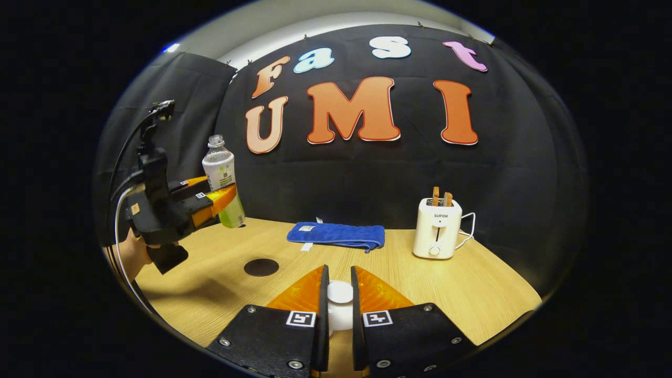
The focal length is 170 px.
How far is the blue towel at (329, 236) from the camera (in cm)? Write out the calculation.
Physical span ≈ 34.1 cm
Edges: (287, 235), (383, 239)
Span in the image = √((383 - 287)² + (239 - 235)²) = 96 px
Depth = focal length · physical span / span in the image = 170 · 34.1 / 96 = 60.4 cm
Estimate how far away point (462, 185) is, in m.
0.49
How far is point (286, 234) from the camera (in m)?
0.65
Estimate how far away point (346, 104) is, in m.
0.54
